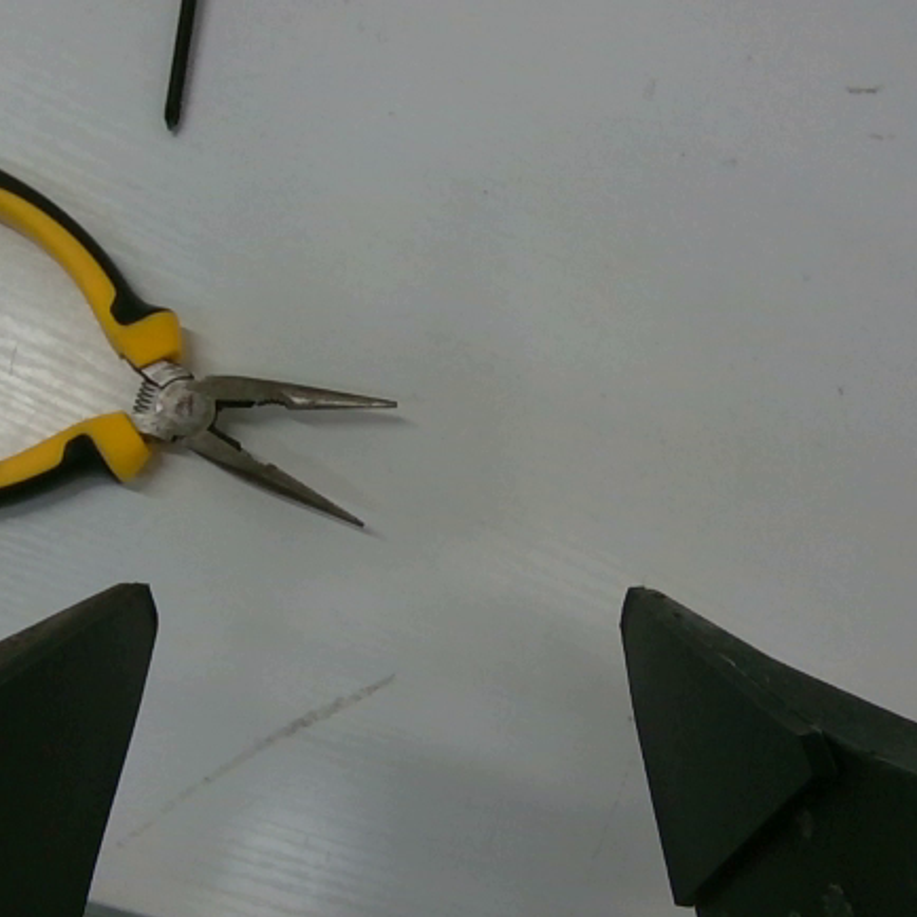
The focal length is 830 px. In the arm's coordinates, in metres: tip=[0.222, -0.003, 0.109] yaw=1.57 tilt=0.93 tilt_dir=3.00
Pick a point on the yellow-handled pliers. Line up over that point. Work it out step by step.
Yellow-handled pliers: at (178, 406)
Where the gripper would land: (336, 579)
Gap right in the picture: about -0.044 m
Gap up in the picture: about 0.048 m
Picture right, in the arm's axes = (cos(yaw), sin(yaw)) = (cos(1.57), sin(1.57)) = (0.001, 1.000)
Picture up, in the arm's axes = (-sin(yaw), cos(yaw)) = (-1.000, 0.001)
Move = gap right * picture right + gap up * picture up = -0.044 * (0.001, 1.000) + 0.048 * (-1.000, 0.001) = (-0.048, -0.044) m
New position = tip + move = (0.222, -0.003) + (-0.048, -0.044) = (0.174, -0.047) m
Length of the move = sqrt((-0.048)^2 + (-0.044)^2) = 0.065 m
Already lined up (within 0.02 m)? 0.065 >= 0.02, so no
